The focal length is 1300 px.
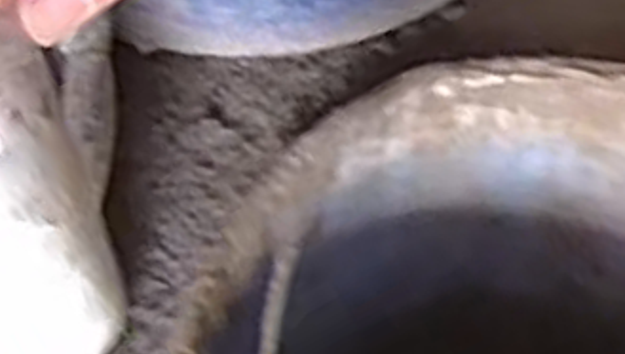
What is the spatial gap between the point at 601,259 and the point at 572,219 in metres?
0.036

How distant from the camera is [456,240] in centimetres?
67.3

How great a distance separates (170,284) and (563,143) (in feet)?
1.092

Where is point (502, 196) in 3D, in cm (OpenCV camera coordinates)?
(9.1, 0.9, 63.0)

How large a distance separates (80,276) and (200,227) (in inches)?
21.63

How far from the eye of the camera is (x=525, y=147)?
592 millimetres

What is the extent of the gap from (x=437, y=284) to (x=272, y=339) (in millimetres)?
323

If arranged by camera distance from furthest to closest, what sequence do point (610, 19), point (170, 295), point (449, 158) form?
point (610, 19), point (170, 295), point (449, 158)

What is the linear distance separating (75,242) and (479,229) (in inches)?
15.46

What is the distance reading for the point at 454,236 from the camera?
0.669 m

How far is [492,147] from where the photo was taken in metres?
0.591

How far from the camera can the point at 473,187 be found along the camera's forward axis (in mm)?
621

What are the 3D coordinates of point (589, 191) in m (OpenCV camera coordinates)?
(0.128, 0.007, 0.612)

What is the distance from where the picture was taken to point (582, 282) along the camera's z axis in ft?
2.228

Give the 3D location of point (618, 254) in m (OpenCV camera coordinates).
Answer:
(0.150, 0.038, 0.650)

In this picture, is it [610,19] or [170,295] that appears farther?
[610,19]

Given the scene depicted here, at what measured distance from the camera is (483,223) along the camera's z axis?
66.1cm

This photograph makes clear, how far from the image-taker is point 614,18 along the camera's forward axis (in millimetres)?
955

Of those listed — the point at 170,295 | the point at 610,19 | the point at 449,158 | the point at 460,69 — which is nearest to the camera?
the point at 460,69

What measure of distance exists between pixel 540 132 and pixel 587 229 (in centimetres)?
8.4

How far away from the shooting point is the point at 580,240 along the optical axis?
655 mm

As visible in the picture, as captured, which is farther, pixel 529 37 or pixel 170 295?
pixel 529 37

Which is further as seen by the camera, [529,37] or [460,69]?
[529,37]
